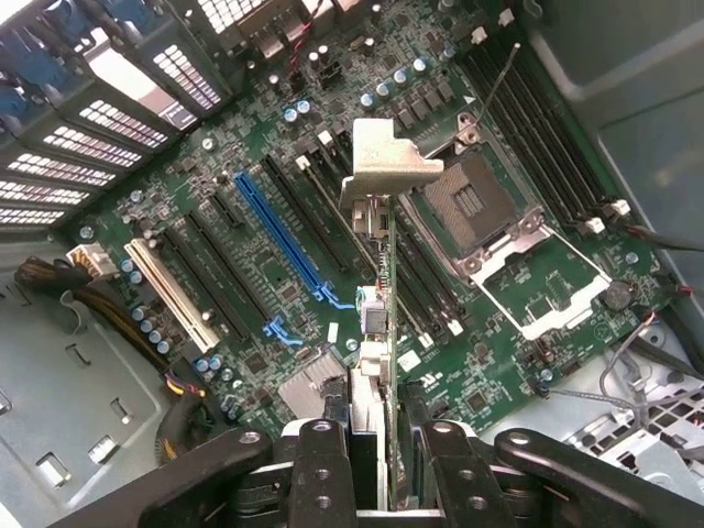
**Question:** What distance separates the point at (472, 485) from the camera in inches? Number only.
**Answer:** 3.3

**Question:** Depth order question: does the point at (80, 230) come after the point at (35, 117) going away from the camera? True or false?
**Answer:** True.

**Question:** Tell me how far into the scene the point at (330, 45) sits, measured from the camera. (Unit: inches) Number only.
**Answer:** 11.0

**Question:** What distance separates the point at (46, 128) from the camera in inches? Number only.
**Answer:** 7.2

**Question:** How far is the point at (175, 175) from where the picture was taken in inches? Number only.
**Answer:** 11.2

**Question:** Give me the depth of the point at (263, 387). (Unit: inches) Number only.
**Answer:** 11.8

